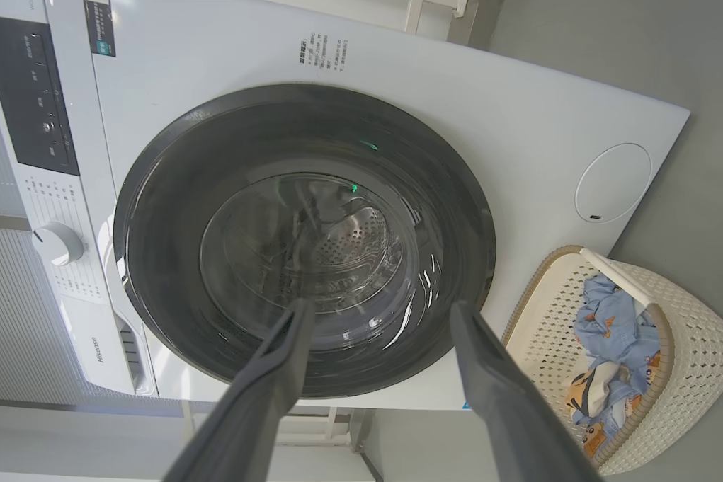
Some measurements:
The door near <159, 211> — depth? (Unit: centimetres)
about 37.0 cm
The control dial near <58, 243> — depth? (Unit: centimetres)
about 41.0 cm
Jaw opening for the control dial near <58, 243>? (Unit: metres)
about 0.052 m
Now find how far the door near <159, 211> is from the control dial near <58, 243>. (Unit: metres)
about 0.160 m
